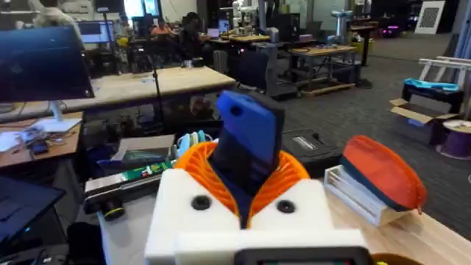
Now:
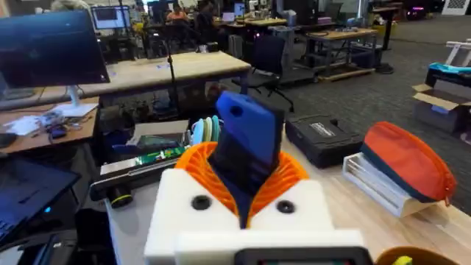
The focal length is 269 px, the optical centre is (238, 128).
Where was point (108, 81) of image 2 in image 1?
[92, 96]
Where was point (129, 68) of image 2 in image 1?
[113, 83]
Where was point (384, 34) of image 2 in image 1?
[362, 51]
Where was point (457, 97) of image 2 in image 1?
[431, 111]
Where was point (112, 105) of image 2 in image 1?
[96, 120]
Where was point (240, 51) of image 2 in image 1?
[224, 66]
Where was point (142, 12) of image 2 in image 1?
[126, 26]
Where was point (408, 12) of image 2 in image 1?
[384, 31]
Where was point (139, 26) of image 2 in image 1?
[123, 40]
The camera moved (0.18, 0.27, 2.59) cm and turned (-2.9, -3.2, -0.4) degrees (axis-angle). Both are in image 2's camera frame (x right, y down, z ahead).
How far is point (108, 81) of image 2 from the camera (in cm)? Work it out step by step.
Match in image 1: (92, 96)
Lens distortion: small
Without the rotation = (92, 96) rotated by (2.9, 3.2, 0.4) degrees = (110, 82)
Disparity in x = 110 − 108 = 2 px, too small to triangulate
Depth ≈ 137.0 cm
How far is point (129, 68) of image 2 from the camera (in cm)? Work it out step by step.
Match in image 1: (113, 83)
Lens distortion: small
Without the rotation = (113, 83) rotated by (2.9, 3.2, 0.4) degrees = (130, 69)
Disparity in x = 130 − 129 = 1 px, too small to triangulate
Depth ≈ 241.1 cm
